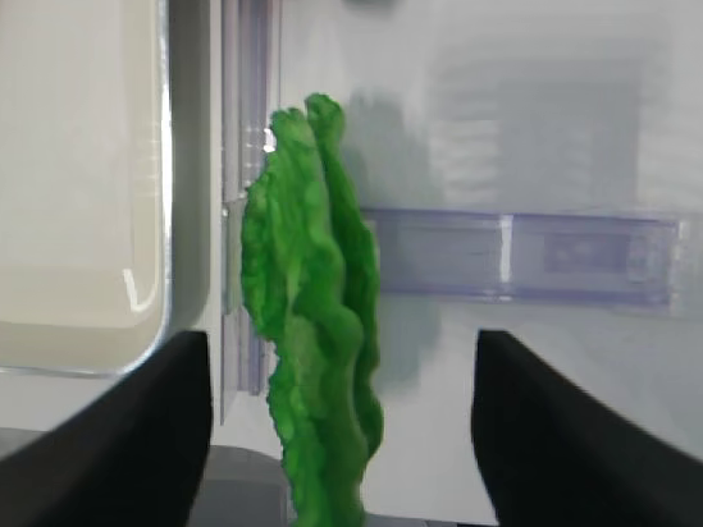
The camera is separated from point (209, 485) by 273 millimetres.
Of the lettuce seen at (314, 379) and point (514, 453), the one farther from the camera is the lettuce seen at (314, 379).
Measured from the camera, point (537, 390) is 94 millimetres away.
The distance of point (209, 485) from the lettuce seen at (314, 379) is about 148 millimetres.
The depth of point (442, 64) is 228 millimetres.
The segment joining point (442, 64) and point (474, 19) has a length of 19 millimetres.
In this image, the depth of point (552, 278) is roughly 242 millimetres.
